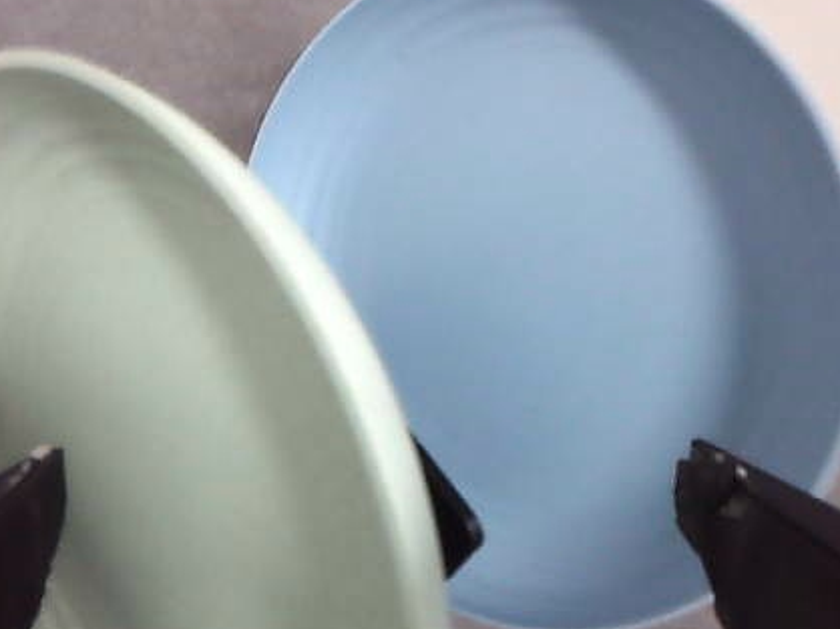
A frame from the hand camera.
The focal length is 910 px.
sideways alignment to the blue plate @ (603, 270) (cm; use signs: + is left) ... -6.7
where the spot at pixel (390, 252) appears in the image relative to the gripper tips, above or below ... above
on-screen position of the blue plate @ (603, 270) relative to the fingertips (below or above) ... above
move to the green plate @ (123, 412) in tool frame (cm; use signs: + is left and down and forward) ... (5.9, 2.9, 7.4)
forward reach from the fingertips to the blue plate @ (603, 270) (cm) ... 13.8
